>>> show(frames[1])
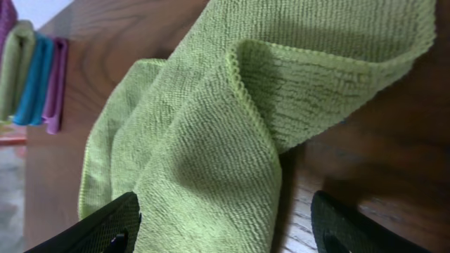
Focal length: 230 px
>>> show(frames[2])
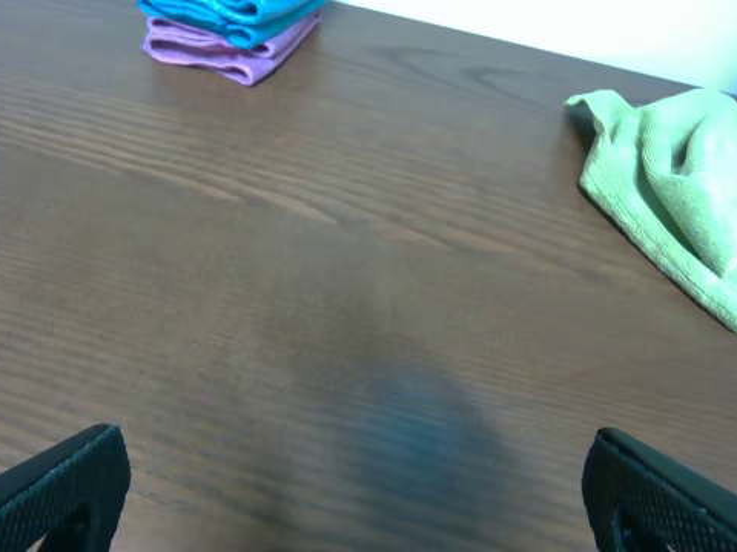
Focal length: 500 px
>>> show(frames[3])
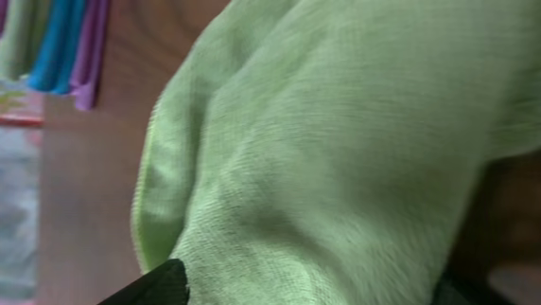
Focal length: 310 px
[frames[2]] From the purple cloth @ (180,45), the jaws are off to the right as seen in the photo.
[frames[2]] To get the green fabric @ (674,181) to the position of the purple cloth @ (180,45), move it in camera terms 0.361 m left, 0.125 m up and 0.070 m forward.
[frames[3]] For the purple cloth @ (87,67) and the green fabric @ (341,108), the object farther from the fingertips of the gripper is the purple cloth.
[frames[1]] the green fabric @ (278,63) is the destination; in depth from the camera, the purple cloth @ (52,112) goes closer
